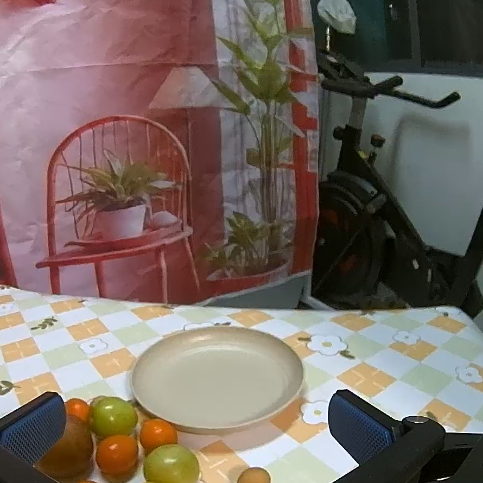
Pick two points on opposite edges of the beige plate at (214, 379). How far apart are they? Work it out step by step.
Physical span ≈ 19.5 cm
Edge pixels: (134, 393), (302, 365)
Span in the image = √((302 - 134)² + (393 - 365)²) = 170 px
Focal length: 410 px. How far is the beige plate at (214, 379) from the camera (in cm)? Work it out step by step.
Depth = focal length · physical span / span in the image = 410 · 19.5 / 170 = 47.0 cm
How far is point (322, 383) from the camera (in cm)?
45.9
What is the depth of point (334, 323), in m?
0.59
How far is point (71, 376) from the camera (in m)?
0.50
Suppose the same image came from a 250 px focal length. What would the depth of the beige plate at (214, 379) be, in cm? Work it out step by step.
Depth = focal length · physical span / span in the image = 250 · 19.5 / 170 = 28.7 cm
